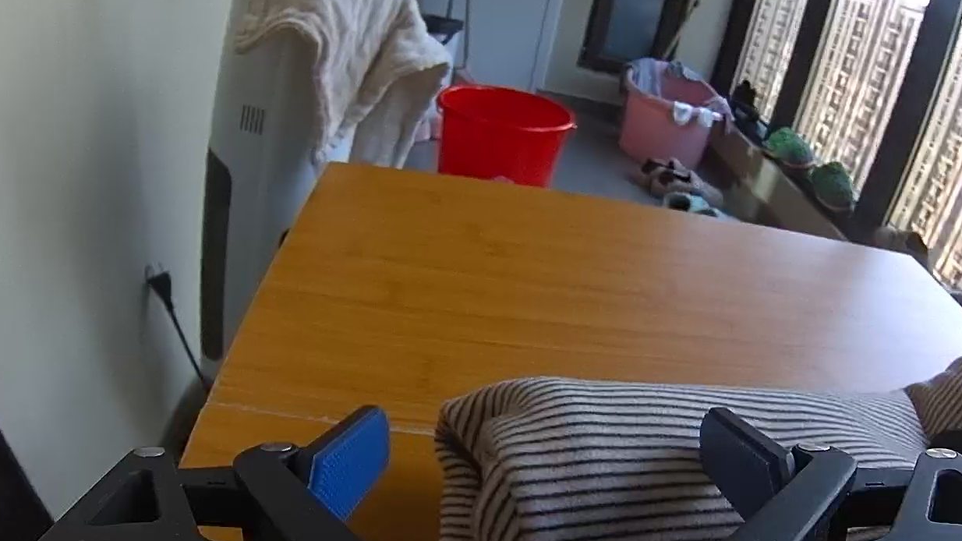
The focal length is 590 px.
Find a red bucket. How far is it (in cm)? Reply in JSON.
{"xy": [494, 131], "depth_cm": 125.8}
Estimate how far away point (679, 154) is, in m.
2.119
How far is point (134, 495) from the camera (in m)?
0.075
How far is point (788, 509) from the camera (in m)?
0.076
